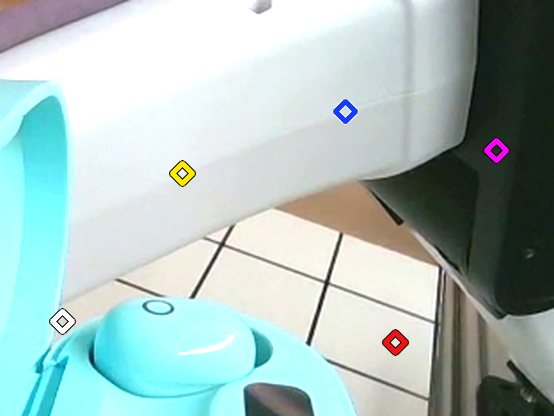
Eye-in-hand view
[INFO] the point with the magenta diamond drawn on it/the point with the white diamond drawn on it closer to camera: The point with the magenta diamond drawn on it.
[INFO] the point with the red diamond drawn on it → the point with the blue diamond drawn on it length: 46.5 cm.
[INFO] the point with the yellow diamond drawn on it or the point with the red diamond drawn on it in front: The point with the yellow diamond drawn on it.
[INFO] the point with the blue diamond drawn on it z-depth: 15.9 cm.
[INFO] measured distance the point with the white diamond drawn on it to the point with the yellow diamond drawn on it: 39.1 cm.
